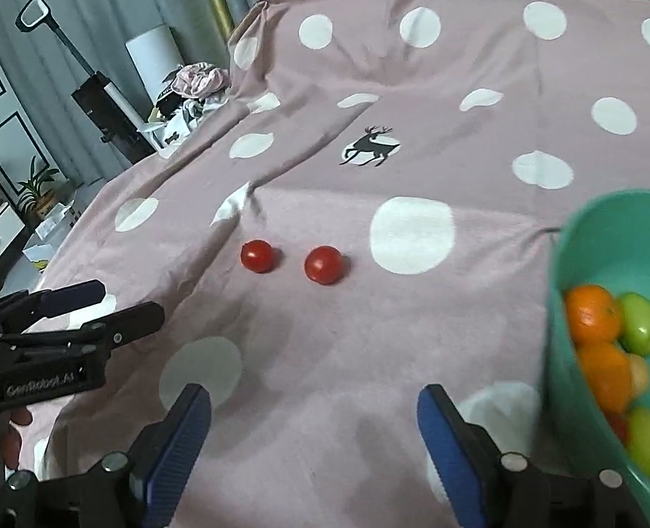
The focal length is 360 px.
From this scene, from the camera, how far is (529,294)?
7.43 inches

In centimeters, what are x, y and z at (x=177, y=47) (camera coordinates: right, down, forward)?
(-52.7, -80.7, 106.3)

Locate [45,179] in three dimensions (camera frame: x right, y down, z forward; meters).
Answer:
(-1.840, -0.618, 1.806)

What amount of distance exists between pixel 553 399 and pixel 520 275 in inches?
3.65

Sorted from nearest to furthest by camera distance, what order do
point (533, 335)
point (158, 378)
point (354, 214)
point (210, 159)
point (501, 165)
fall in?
point (533, 335) < point (158, 378) < point (354, 214) < point (501, 165) < point (210, 159)

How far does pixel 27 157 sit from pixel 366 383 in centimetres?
259.9

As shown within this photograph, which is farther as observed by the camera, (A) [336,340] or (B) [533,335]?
(A) [336,340]

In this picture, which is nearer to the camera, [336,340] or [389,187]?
[336,340]

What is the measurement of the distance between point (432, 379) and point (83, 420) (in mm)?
251

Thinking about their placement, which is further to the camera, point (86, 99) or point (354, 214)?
point (86, 99)

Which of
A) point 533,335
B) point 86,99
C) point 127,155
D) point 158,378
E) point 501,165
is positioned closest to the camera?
point 533,335

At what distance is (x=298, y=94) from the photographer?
581 millimetres

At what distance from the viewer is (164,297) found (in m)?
0.27

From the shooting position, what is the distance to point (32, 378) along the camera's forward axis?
0.11m

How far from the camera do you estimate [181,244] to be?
0.37 metres

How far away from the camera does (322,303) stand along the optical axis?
26.4 cm

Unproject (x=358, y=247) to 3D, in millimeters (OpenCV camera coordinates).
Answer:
(27, -14, 294)

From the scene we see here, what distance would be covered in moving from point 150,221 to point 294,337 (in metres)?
0.29

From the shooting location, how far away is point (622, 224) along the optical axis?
17.3 cm

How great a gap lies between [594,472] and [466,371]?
0.09 metres

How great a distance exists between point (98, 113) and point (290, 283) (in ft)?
4.41

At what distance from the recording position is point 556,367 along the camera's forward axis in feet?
0.44

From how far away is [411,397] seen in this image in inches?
7.42
